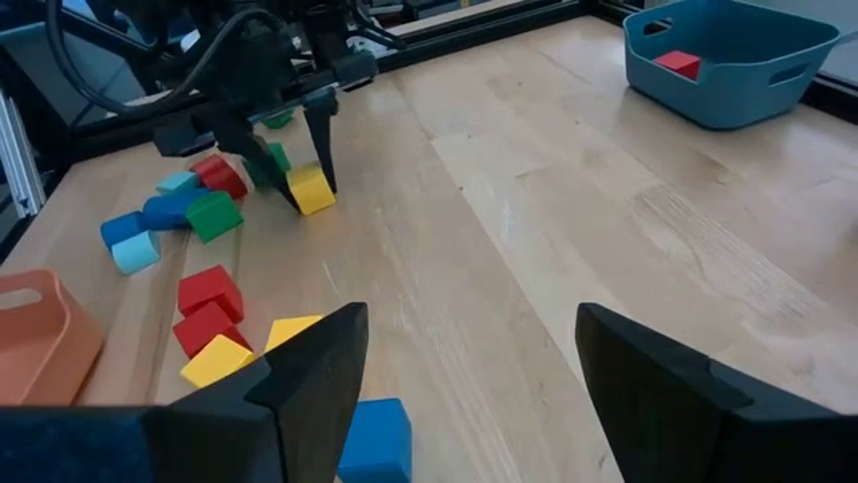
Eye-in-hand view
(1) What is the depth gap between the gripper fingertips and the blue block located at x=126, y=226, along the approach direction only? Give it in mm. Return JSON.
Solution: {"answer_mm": 260}
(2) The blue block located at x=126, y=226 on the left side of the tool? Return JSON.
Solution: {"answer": true}
